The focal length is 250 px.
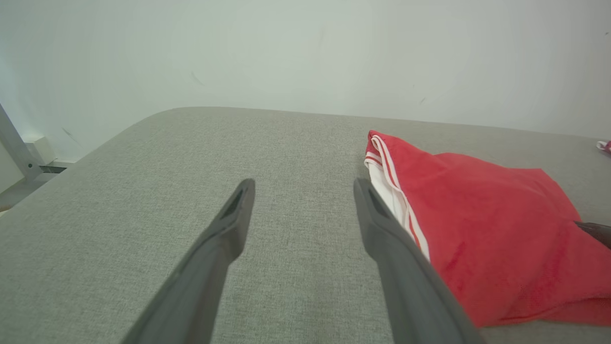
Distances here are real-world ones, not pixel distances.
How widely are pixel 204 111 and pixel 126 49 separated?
1.052ft

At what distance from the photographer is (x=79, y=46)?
580 mm

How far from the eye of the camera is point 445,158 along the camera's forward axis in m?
0.267

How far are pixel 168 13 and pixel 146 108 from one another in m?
0.252

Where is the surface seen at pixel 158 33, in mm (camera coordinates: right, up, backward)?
(-349, 329, -565)

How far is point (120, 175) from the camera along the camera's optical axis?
28.5 cm

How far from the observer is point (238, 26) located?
0.557m

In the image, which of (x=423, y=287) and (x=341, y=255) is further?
(x=341, y=255)

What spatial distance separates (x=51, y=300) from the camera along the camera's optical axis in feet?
0.533

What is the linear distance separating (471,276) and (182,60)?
69.5 centimetres

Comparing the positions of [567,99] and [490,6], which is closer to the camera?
[490,6]

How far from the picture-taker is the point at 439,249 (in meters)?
0.187

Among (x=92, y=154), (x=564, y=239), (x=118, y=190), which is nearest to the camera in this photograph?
(x=564, y=239)

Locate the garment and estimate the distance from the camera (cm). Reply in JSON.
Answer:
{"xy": [481, 224], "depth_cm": 20.0}

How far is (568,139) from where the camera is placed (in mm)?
425

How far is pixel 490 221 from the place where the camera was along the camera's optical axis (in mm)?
199

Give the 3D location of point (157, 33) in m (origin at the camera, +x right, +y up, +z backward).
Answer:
(-0.352, 0.329, -0.566)

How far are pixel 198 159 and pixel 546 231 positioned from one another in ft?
1.184
